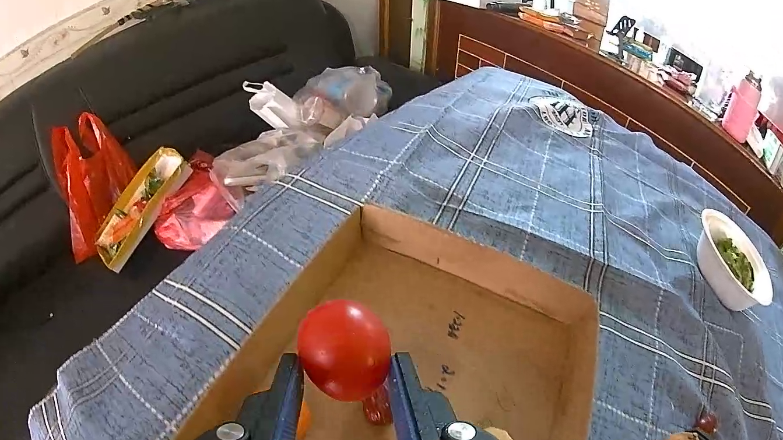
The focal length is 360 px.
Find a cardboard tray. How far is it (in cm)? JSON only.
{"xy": [515, 368], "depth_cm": 22.6}
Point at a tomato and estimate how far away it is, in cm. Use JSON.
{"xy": [344, 345], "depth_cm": 10.8}
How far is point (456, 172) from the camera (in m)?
0.362
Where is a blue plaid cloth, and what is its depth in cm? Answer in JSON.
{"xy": [596, 208], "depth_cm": 32.9}
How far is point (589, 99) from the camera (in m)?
0.659
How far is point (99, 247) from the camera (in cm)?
72.0
